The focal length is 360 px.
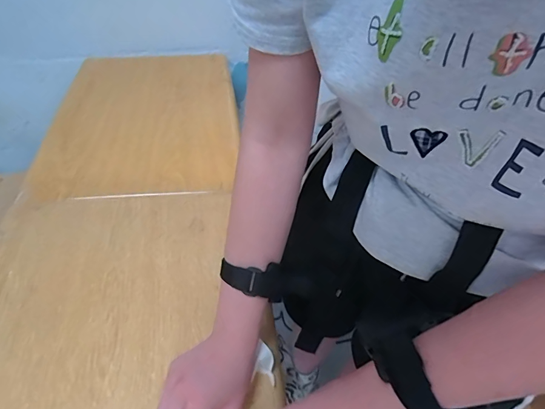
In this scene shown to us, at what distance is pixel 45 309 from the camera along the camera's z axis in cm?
44.5

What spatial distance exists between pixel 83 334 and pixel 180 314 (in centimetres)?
11.9

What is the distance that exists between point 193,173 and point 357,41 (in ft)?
1.545

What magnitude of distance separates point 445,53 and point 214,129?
61.1 cm

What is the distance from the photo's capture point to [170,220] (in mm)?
561

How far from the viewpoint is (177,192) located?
61.5 cm

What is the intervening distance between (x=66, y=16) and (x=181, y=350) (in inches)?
44.43

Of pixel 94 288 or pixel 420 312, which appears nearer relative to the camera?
pixel 420 312

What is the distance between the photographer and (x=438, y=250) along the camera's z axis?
0.332 meters

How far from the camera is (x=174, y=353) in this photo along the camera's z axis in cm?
42.6

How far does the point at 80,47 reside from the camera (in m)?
1.131

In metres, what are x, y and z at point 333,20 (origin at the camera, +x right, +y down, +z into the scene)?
(0.039, -0.120, 0.232)

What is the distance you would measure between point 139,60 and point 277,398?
96.4cm

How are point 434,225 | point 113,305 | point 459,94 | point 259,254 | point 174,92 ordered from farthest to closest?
1. point 174,92
2. point 113,305
3. point 259,254
4. point 434,225
5. point 459,94

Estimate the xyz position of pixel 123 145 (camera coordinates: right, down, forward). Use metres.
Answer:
(-0.313, -0.124, 0.718)

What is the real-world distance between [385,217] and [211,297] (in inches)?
9.92

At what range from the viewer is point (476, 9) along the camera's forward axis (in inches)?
6.99

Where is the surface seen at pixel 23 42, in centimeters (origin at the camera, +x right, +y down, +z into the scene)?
(-80.7, -52.6, 105.1)

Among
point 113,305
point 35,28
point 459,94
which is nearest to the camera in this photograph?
point 459,94

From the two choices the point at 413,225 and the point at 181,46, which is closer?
the point at 413,225

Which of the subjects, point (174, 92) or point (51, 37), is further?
point (51, 37)

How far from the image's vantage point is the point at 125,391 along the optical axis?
0.392 metres

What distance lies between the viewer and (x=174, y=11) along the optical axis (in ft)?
3.518
